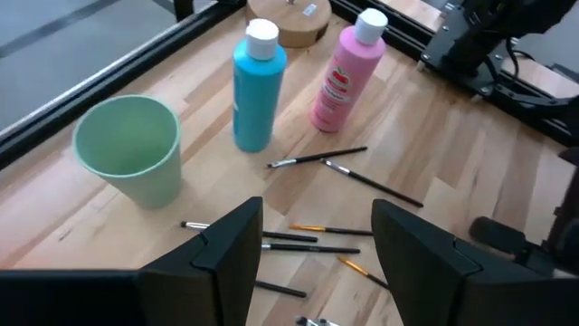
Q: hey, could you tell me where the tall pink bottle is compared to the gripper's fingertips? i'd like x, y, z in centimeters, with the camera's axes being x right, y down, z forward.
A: (6.0, -13.6, 18.5)
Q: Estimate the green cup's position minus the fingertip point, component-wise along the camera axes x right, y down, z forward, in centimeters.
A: (-16.8, -5.1, 17.1)
